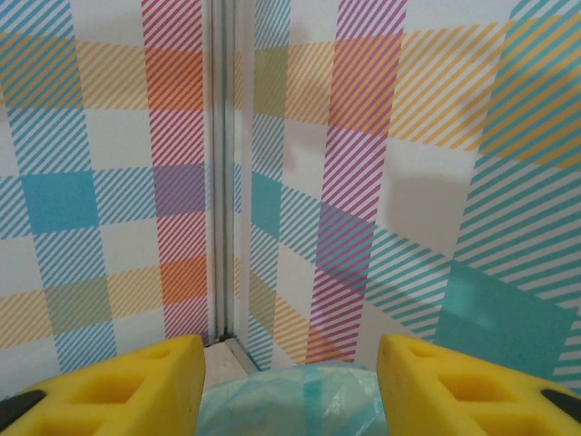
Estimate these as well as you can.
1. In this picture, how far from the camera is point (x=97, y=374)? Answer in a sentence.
I'd estimate 0.07m.
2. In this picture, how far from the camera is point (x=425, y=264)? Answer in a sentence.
I'd estimate 0.32m.
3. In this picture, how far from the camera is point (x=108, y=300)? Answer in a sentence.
I'd estimate 0.60m.
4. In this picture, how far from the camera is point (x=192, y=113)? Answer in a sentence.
I'd estimate 0.58m.
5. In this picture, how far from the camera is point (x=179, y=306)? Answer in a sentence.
I'd estimate 0.68m.
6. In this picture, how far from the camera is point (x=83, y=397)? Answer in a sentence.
I'd estimate 0.06m.
